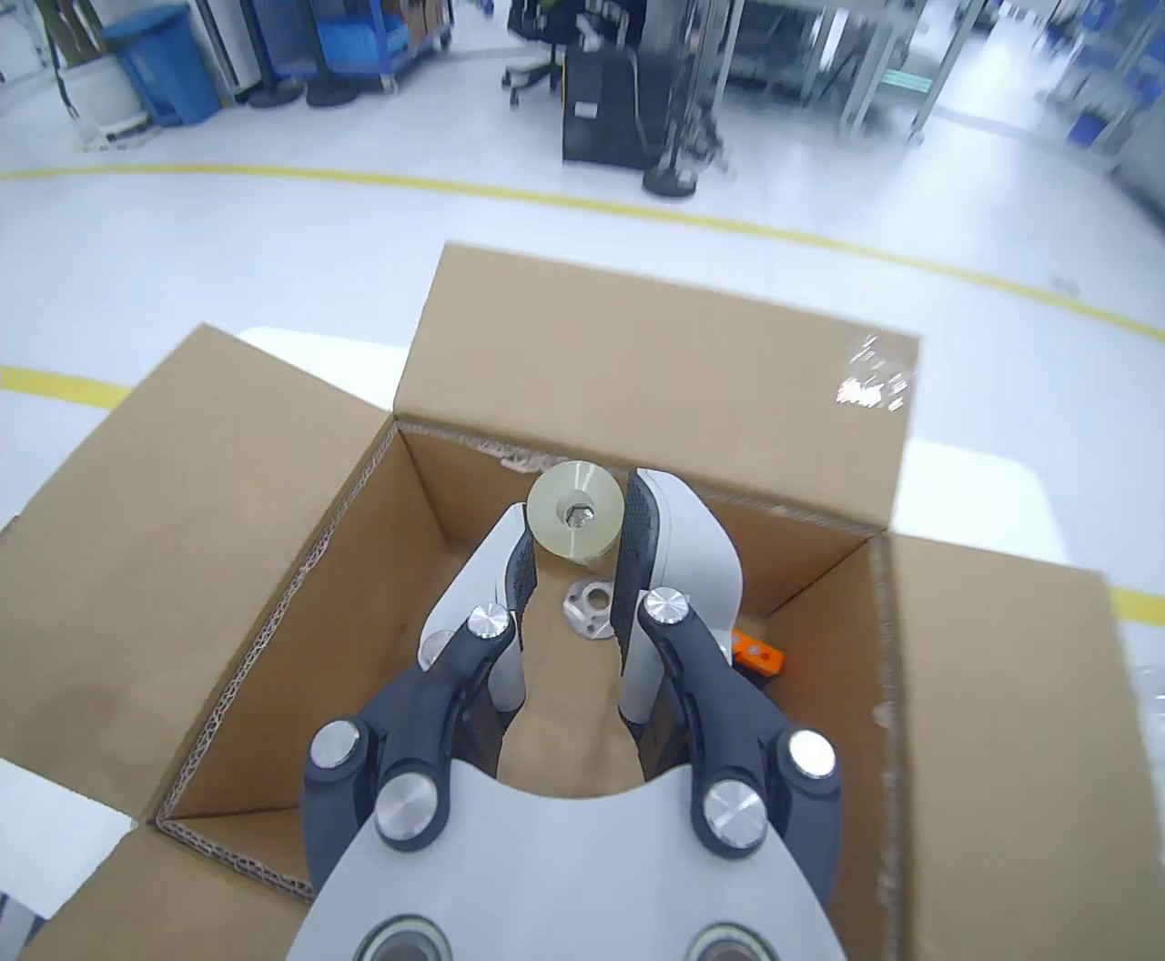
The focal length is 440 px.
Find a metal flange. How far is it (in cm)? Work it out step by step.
Location: (591, 609)
Edge pixels: (587, 578), (587, 639)
Span in the image = 639 - 578 = 61 px
True span: about 4.9 cm
Distance from the camera = focal length * true span / span in the image = 440 * 4.9 / 61 = 35.3 cm
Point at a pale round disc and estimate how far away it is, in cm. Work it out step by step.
Location: (575, 535)
Edge pixels: (556, 555), (594, 464)
Span in the image = sqrt((594 - 556)^2 + (555 - 464)^2) = 99 px
True span: about 2.7 cm
Distance from the camera = focal length * true span / span in the image = 440 * 2.7 / 99 = 12.0 cm
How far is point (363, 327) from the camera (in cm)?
138.8
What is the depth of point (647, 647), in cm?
9.0
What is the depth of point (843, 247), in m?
1.643
